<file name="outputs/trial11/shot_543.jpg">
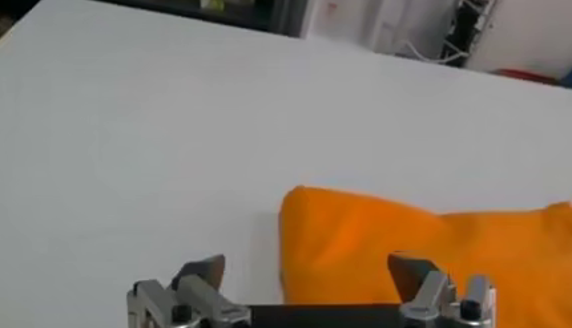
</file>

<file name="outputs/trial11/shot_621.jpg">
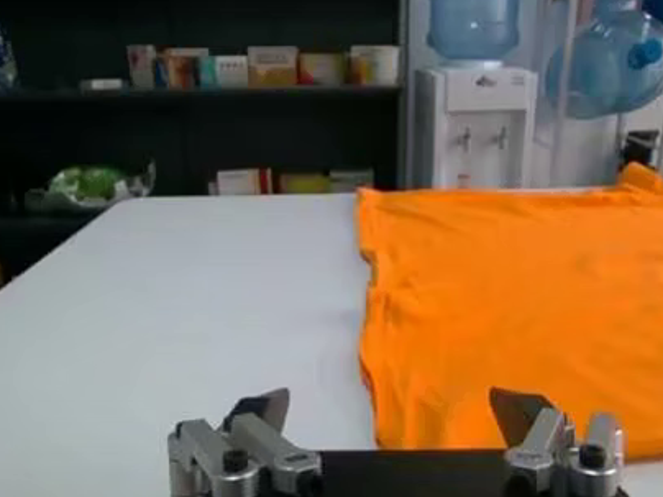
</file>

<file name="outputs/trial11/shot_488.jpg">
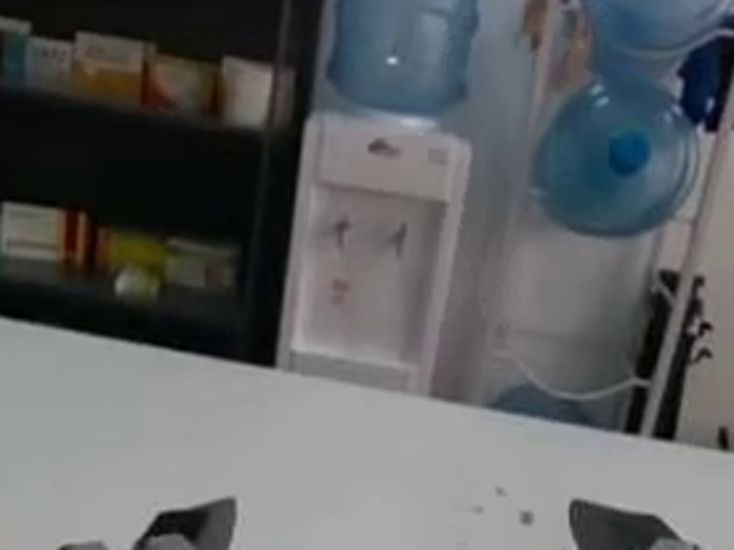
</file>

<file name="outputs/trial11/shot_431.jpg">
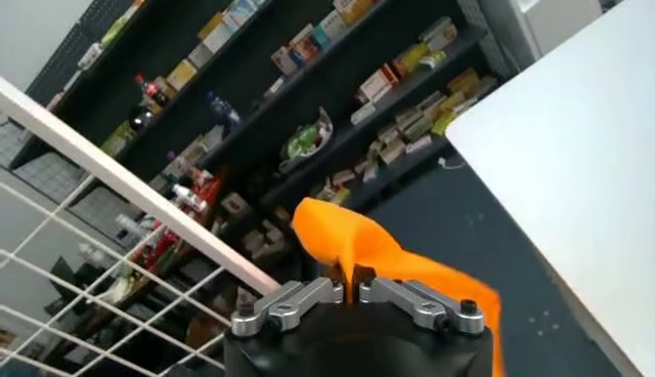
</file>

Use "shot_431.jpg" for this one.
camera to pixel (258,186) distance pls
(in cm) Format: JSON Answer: {"result_cm": 193.0}
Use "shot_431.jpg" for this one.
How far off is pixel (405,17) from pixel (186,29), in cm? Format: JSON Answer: {"result_cm": 106.3}
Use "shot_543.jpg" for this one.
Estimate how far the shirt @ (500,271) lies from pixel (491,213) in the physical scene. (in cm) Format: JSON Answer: {"result_cm": 5.4}
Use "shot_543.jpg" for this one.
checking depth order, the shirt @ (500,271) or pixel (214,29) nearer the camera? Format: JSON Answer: {"result": "shirt @ (500,271)"}
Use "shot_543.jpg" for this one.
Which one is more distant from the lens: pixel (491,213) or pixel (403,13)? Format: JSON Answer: {"result": "pixel (403,13)"}
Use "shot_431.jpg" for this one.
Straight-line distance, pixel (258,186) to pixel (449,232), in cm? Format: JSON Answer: {"result_cm": 105.9}
